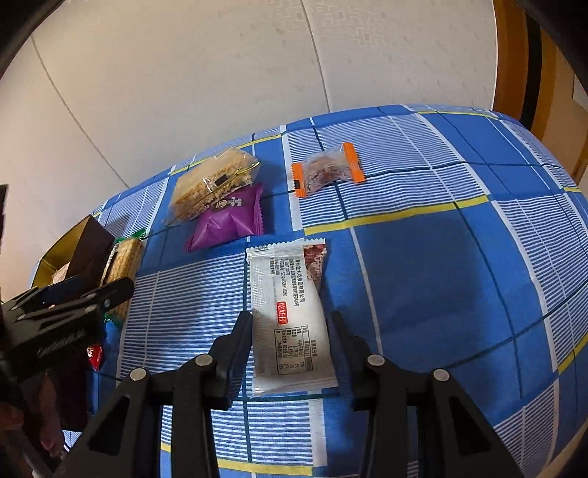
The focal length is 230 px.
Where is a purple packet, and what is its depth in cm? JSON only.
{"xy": [235, 216], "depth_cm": 15.7}
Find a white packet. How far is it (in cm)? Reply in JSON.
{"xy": [290, 337], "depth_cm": 10.8}
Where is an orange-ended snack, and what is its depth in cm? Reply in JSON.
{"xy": [323, 168], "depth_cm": 17.0}
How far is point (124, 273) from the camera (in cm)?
18.0
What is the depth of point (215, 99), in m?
0.25
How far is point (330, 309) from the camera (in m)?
0.13
